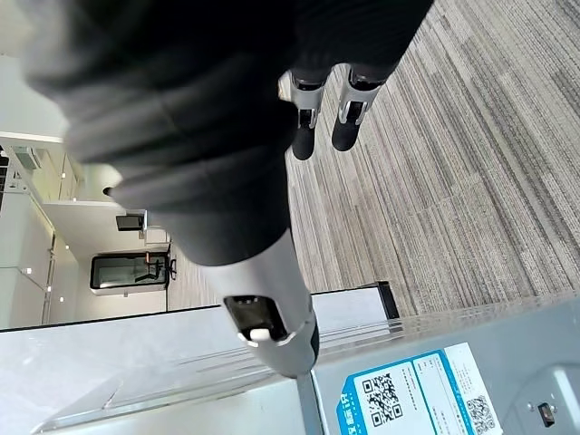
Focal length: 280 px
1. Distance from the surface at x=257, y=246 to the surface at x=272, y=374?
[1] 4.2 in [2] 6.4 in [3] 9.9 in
[2] 6.4 in
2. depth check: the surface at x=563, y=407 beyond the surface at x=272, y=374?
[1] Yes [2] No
[1] Yes
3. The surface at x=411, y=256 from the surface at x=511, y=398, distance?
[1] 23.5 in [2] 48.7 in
[1] 23.5 in
